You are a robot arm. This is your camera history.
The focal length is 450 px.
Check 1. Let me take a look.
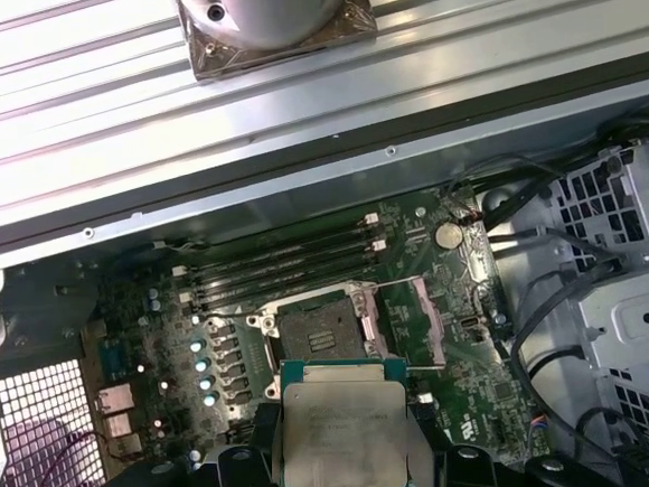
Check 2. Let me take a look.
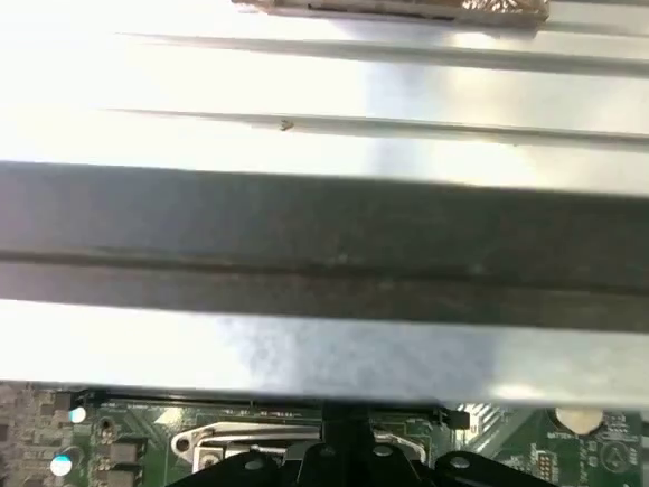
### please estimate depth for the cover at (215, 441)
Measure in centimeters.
17.4 cm

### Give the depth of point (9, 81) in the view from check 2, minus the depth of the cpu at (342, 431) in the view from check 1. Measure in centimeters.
6.9 cm

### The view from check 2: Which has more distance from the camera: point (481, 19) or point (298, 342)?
point (481, 19)

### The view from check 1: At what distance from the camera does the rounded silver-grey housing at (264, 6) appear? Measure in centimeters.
32.6 cm

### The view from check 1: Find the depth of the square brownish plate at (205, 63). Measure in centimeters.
37.1 cm

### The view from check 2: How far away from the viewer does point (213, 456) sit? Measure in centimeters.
17.1 cm

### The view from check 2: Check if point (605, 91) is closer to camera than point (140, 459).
no

